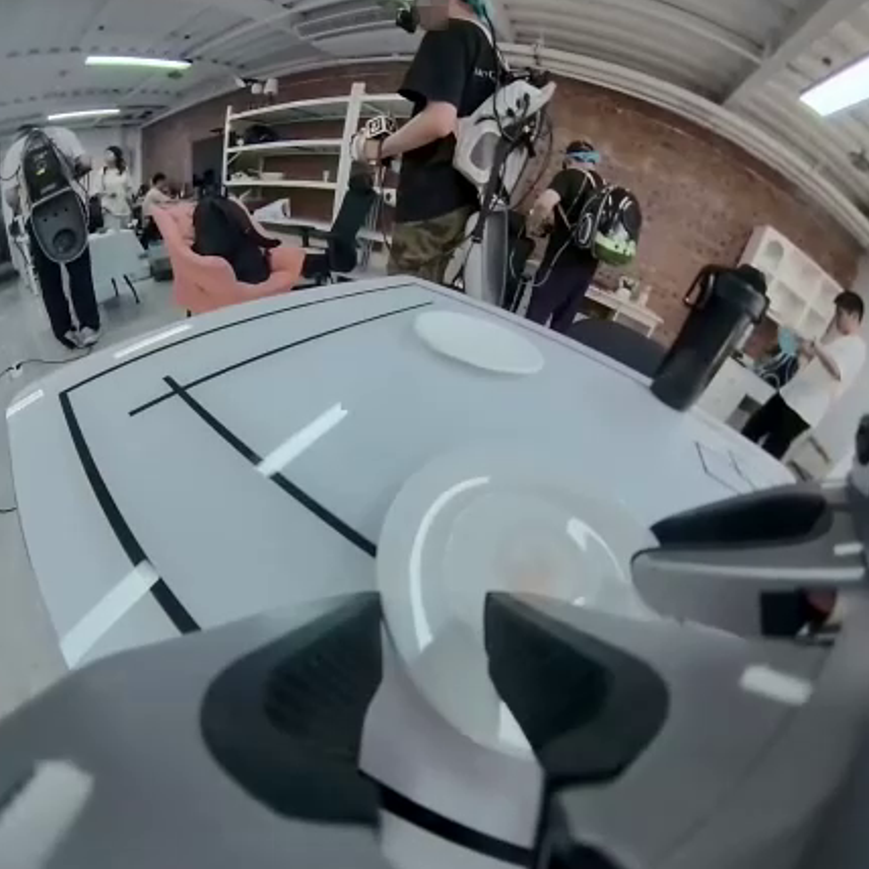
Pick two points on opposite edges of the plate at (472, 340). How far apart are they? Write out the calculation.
Physical size ≈ 15.6 cm
Opposite edges: (415, 320), (544, 363)
Size in pixels = √((544 - 415)² + (363 - 320)²) = 136 px
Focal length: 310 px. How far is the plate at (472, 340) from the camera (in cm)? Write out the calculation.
Depth = focal length · physical size / size in pixels = 310 · 15.6 / 136 = 35.6 cm
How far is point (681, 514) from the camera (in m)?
0.143
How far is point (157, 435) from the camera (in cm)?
15.0
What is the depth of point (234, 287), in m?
1.220
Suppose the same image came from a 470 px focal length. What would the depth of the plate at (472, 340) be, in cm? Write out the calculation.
Depth = focal length · physical size / size in pixels = 470 · 15.6 / 136 = 53.9 cm
